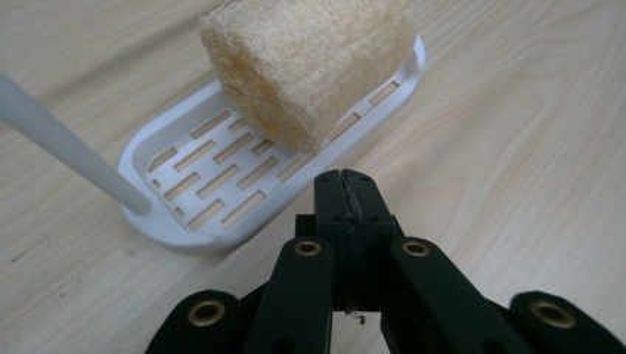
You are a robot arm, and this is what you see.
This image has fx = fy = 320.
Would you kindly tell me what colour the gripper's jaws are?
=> The gripper's jaws are black.
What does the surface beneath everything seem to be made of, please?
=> Wood or a wood-look material
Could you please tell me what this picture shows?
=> A tan loofah sponge rests on a white slotted tray on a pale wood-grain surface, with a black gripper in the foreground.
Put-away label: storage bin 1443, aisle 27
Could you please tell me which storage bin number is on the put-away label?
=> The storage bin number is 1443.
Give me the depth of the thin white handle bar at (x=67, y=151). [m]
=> 0.082 meters
